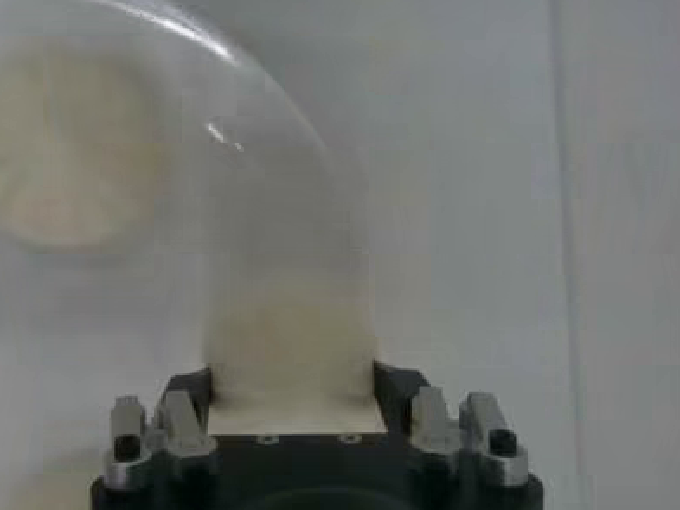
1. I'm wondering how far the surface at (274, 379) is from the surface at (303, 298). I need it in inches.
1.4 in
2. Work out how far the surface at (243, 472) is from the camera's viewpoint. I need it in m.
0.149 m
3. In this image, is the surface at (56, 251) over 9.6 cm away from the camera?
Yep
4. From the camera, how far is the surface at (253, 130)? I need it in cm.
26.9 cm
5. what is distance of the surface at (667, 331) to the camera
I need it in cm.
42.6 cm
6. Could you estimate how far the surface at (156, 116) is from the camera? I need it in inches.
9.7 in
